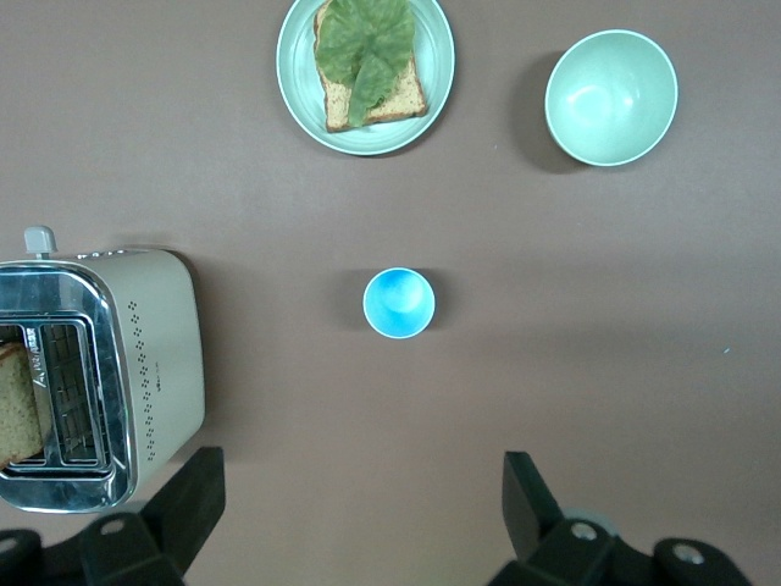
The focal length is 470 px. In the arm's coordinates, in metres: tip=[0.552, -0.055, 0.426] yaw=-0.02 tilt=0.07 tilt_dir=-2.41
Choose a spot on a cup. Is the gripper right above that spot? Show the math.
Cup: pixel (400, 302)
Where the gripper would land: (403, 302)
Offset right in the picture: about -0.003 m
Offset up in the picture: about 0.000 m
Picture right, in the arm's axes = (cos(yaw), sin(yaw)) = (cos(-0.02), sin(-0.02)) = (1.000, -0.020)
Picture up, in the arm's axes = (-sin(yaw), cos(yaw)) = (0.020, 1.000)
Move = offset right * picture right + offset up * picture up = -0.003 * (1.000, -0.020) + 0.000 * (0.020, 1.000) = (-0.003, 0.000) m
Target = tip + move = (0.552, -0.055) + (-0.003, 0.000) = (0.549, -0.055) m
Length of the move = sqrt((-0.003)^2 + 0.000^2) = 0.003 m
Lined up (within 0.02 m)? 0.003 < 0.02, so yes
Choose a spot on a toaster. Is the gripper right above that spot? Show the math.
Toaster: pixel (97, 372)
Where the gripper would land: (403, 302)
Offset right in the picture: about -0.281 m
Offset up in the picture: about -0.039 m
Picture right, in the arm's axes = (cos(yaw), sin(yaw)) = (cos(-0.02), sin(-0.02)) = (1.000, -0.020)
Picture up, in the arm's axes = (-sin(yaw), cos(yaw)) = (0.020, 1.000)
Move = offset right * picture right + offset up * picture up = -0.281 * (1.000, -0.020) + (-0.039) * (0.020, 1.000) = (-0.282, -0.033) m
Target = tip + move = (0.552, -0.055) + (-0.282, -0.033) = (0.270, -0.088) m
Length of the move = sqrt((-0.282)^2 + (-0.033)^2) = 0.284 m
Lined up (within 0.02 m)? 0.284 >= 0.02, so no
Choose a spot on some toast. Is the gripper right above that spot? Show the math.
Toast: pixel (16, 409)
Where the gripper would land: (403, 302)
Offset right in the picture: about -0.364 m
Offset up in the picture: about -0.073 m
Picture right, in the arm's axes = (cos(yaw), sin(yaw)) = (cos(-0.02), sin(-0.02)) = (1.000, -0.020)
Picture up, in the arm's axes = (-sin(yaw), cos(yaw)) = (0.020, 1.000)
Move = offset right * picture right + offset up * picture up = -0.364 * (1.000, -0.020) + (-0.073) * (0.020, 1.000) = (-0.365, -0.066) m
Target = tip + move = (0.552, -0.055) + (-0.365, -0.066) = (0.187, -0.121) m
Length of the move = sqrt((-0.365)^2 + (-0.066)^2) = 0.371 m
Lined up (within 0.02 m)? 0.371 >= 0.02, so no
